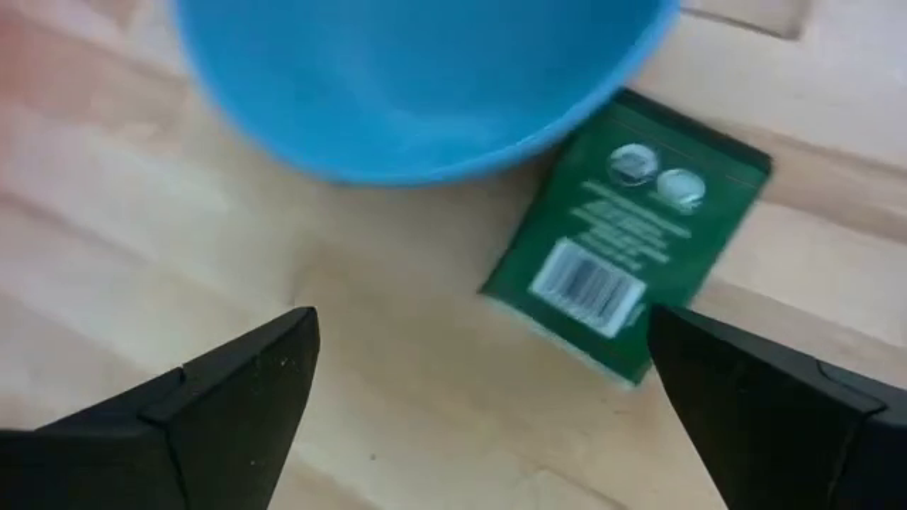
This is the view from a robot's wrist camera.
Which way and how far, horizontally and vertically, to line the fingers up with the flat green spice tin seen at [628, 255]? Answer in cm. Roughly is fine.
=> right by 4 and up by 1
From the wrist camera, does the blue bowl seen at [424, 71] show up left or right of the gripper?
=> left
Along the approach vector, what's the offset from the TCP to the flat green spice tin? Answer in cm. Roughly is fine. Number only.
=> 4
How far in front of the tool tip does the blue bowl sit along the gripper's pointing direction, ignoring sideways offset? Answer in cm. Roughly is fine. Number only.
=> 10
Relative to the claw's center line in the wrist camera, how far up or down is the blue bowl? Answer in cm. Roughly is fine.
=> up by 6
